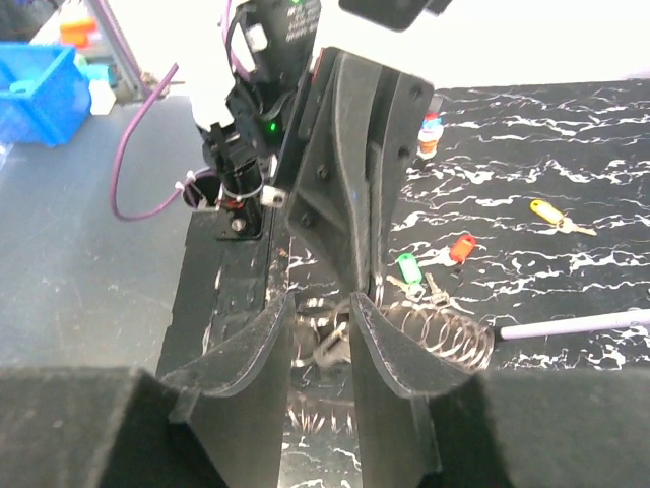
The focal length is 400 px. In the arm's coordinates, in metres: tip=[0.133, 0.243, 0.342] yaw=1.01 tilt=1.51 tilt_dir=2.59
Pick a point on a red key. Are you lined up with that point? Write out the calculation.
Red key: at (461, 249)
Going straight down, the gripper lands at: (338, 456)
Error right in the picture ~ 0.172 m
Error up in the picture ~ 0.249 m
Picture right, in the arm's axes = (cos(yaw), sin(yaw)) = (cos(1.01), sin(1.01)) = (0.532, 0.847)
Picture up, in the arm's axes = (-sin(yaw), cos(yaw)) = (-0.847, 0.532)
Move = error right * picture right + error up * picture up = 0.172 * (0.532, 0.847) + 0.249 * (-0.847, 0.532) = (-0.119, 0.278) m
New position = tip + move = (0.133, 0.243) + (-0.119, 0.278) = (0.014, 0.521) m
Distance to move = sqrt((-0.119)**2 + 0.278**2) = 0.302 m
Lined up (within 0.02 m)? 0.302 >= 0.02, so no
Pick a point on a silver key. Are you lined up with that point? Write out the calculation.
Silver key: at (413, 292)
Going straight down, the gripper lands at: (338, 456)
Error right in the picture ~ 0.100 m
Error up in the picture ~ 0.189 m
Picture right, in the arm's axes = (cos(yaw), sin(yaw)) = (cos(1.01), sin(1.01)) = (0.532, 0.847)
Picture up, in the arm's axes = (-sin(yaw), cos(yaw)) = (-0.847, 0.532)
Move = error right * picture right + error up * picture up = 0.100 * (0.532, 0.847) + 0.189 * (-0.847, 0.532) = (-0.107, 0.185) m
New position = tip + move = (0.133, 0.243) + (-0.107, 0.185) = (0.026, 0.428) m
Distance to move = sqrt((-0.107)**2 + 0.185**2) = 0.214 m
Lined up (within 0.02 m)? 0.214 >= 0.02, so no
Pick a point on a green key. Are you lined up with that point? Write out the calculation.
Green key: at (407, 261)
Going straight down, the gripper lands at: (338, 456)
Error right in the picture ~ 0.097 m
Error up in the picture ~ 0.235 m
Picture right, in the arm's axes = (cos(yaw), sin(yaw)) = (cos(1.01), sin(1.01)) = (0.532, 0.847)
Picture up, in the arm's axes = (-sin(yaw), cos(yaw)) = (-0.847, 0.532)
Move = error right * picture right + error up * picture up = 0.097 * (0.532, 0.847) + 0.235 * (-0.847, 0.532) = (-0.147, 0.207) m
New position = tip + move = (0.133, 0.243) + (-0.147, 0.207) = (-0.014, 0.450) m
Distance to move = sqrt((-0.147)**2 + 0.207**2) = 0.254 m
Lined up (within 0.02 m)? 0.254 >= 0.02, so no
